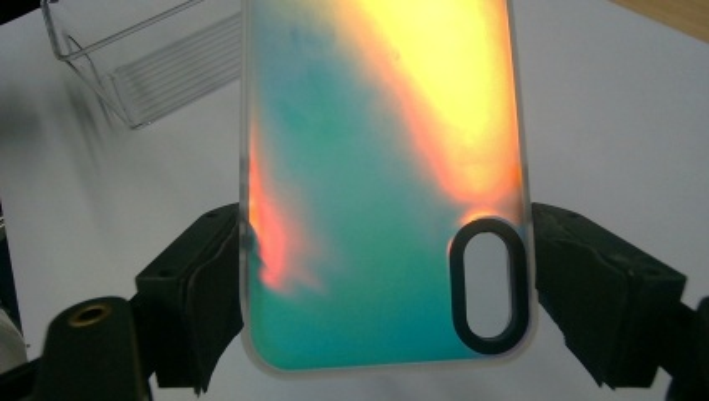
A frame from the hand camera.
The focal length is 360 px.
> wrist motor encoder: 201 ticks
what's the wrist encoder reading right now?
201 ticks
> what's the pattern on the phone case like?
blurry teal, yellow and orange gradient
> what is distance of the case at pixel (375, 166) to the camera
8.0 centimetres
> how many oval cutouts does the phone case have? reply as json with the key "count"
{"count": 1}
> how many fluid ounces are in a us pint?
there are 16 us fluid ounces in a us pint.
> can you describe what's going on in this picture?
a gripper is holding a colourful phone case between its black fingers, above a pale surface. the case has an oval camera cutout with a dark rim. part of a metal wire basket or rack is visible at the top left.
